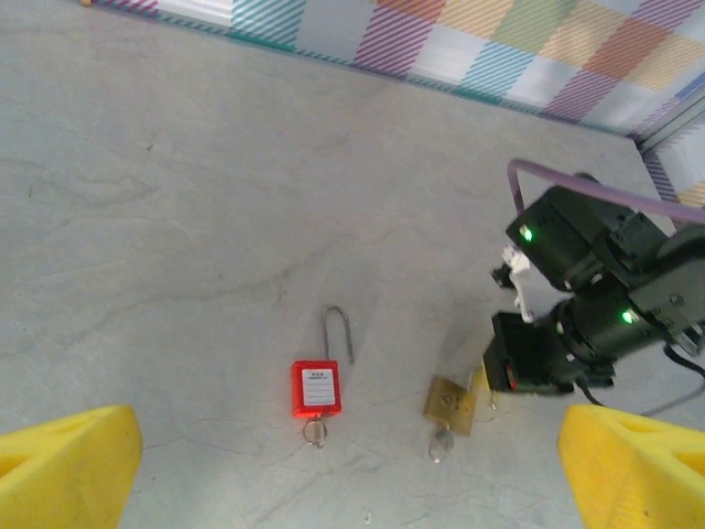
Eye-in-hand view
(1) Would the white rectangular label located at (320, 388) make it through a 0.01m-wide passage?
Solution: Nope
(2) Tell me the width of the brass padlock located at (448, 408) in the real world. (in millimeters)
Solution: 48mm
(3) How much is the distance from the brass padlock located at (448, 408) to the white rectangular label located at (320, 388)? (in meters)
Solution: 0.131m
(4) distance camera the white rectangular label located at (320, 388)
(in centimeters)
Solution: 36.6cm
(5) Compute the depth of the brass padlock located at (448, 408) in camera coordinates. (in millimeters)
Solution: 409mm
